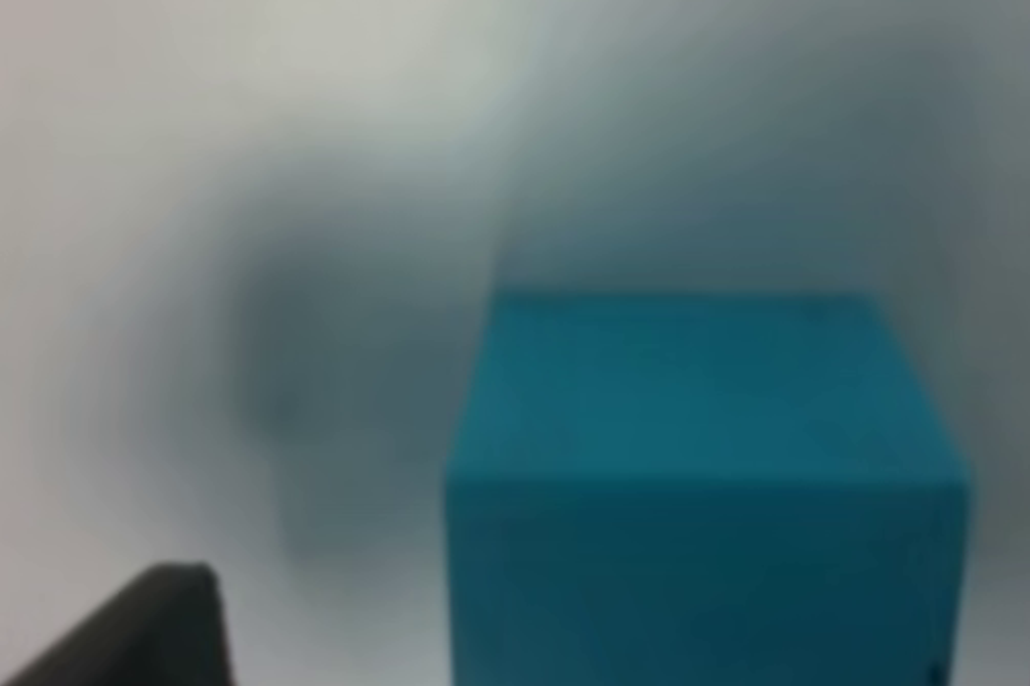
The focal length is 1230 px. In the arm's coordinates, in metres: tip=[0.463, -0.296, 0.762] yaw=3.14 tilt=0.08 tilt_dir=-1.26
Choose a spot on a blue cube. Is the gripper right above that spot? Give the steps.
Blue cube: at (701, 523)
Spot straight below the gripper: (621, 621)
Gap right in the image ≈ 0.005 m
Gap up in the image ≈ 0.021 m
Image right, in the arm's axes = (cos(yaw), sin(yaw)) = (cos(3.14), sin(3.14)) = (-1.000, 0.002)
Image up, in the arm's axes = (-sin(yaw), cos(yaw)) = (-0.002, -1.000)
Move = gap right · image right + gap up · image up = 0.005 · (-1.000, 0.002) + 0.021 · (-0.002, -1.000) = (-0.005, -0.021) m
Target = tip + move = (0.463, -0.296) + (-0.005, -0.021) = (0.458, -0.317) m
Distance to move = √((-0.005)² + (-0.021)²) = 0.022 m
Lined up (within 0.02 m)? 0.022 ≥ 0.02, so no
